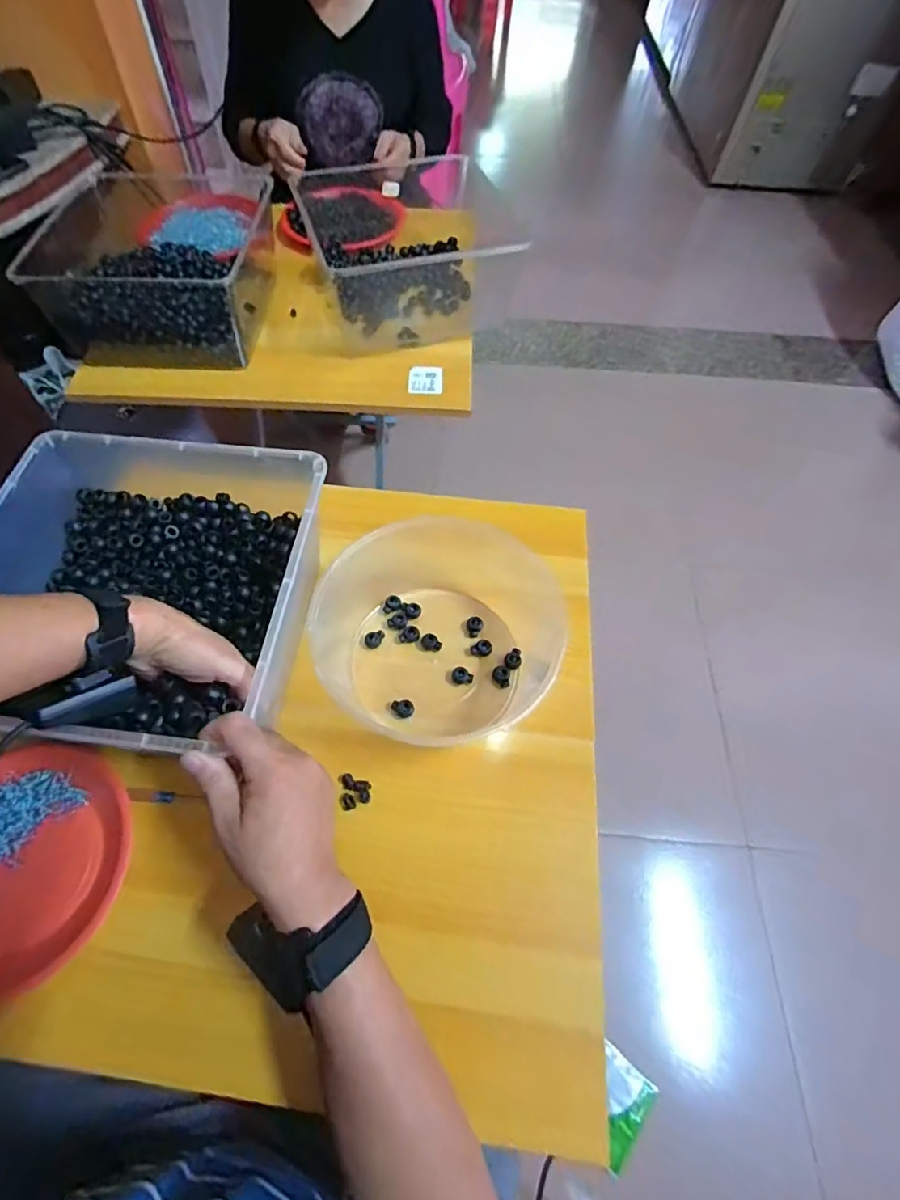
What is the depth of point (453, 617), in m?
0.499
